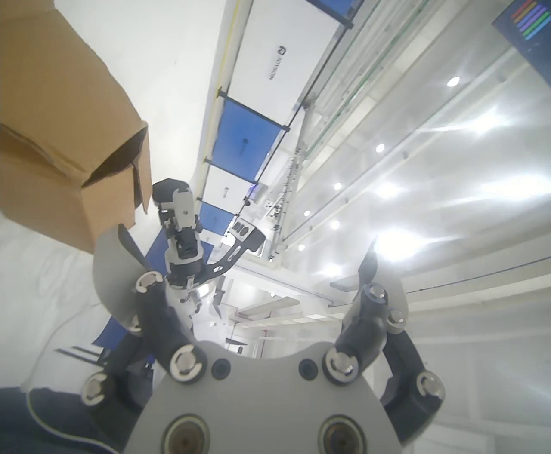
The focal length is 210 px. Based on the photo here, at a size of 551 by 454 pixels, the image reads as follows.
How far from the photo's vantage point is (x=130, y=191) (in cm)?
16.4

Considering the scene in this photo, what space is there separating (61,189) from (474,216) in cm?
522.4

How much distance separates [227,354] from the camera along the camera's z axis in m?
0.062

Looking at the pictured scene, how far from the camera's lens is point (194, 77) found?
15.94 inches

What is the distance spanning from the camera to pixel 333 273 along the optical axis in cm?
640.6

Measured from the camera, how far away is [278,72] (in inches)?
101.85

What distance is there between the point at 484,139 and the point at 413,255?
2.616 meters

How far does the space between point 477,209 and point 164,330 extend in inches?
201.92

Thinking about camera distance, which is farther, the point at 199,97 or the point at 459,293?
the point at 459,293

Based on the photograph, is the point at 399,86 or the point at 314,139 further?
the point at 314,139

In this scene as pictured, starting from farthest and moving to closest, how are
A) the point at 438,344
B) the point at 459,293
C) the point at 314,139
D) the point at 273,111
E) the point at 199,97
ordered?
the point at 314,139
the point at 438,344
the point at 459,293
the point at 273,111
the point at 199,97

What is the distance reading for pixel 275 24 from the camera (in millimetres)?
2200

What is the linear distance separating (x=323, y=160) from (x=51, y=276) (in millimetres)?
6814

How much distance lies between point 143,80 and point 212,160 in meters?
4.039

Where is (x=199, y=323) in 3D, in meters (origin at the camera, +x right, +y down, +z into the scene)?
(-0.103, 0.146, 0.307)

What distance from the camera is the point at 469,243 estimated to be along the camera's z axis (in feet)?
12.479

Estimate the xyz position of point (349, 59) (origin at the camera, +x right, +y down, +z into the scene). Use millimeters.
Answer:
(1903, -3913, 4609)

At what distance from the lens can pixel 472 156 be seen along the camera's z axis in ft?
10.736

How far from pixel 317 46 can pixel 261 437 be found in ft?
10.247

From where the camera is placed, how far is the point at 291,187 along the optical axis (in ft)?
22.642

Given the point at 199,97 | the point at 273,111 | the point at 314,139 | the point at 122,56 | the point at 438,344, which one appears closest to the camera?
the point at 122,56

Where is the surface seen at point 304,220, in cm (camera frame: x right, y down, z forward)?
(123.0, -20.1, 691.5)

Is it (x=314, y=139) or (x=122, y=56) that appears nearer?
(x=122, y=56)
